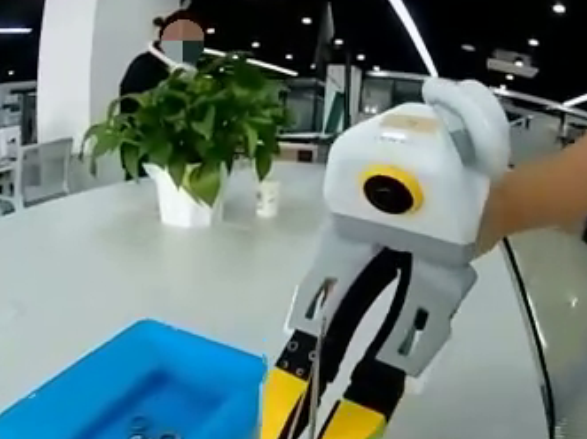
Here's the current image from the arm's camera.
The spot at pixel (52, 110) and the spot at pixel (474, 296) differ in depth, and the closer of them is the spot at pixel (474, 296).
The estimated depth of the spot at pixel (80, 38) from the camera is 8.7 feet.
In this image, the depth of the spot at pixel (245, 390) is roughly 0.7 feet.
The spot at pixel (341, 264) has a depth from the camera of 0.6 feet.
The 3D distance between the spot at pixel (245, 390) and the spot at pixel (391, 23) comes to 17.3 feet.
